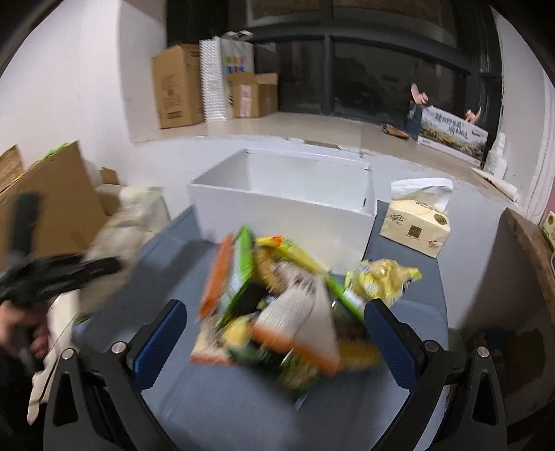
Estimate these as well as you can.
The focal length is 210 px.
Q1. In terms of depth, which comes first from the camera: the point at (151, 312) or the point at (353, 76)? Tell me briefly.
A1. It looks like the point at (151, 312) is nearer.

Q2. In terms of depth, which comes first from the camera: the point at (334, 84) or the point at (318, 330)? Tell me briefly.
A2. It looks like the point at (318, 330) is nearer.

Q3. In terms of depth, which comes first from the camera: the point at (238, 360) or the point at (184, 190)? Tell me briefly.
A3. It looks like the point at (238, 360) is nearer.

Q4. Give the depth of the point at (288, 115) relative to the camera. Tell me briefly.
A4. 0.841 metres from the camera.

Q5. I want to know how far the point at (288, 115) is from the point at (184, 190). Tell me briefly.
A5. About 0.561 metres.

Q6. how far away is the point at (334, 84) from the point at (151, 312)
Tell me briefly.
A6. ~1.077 metres

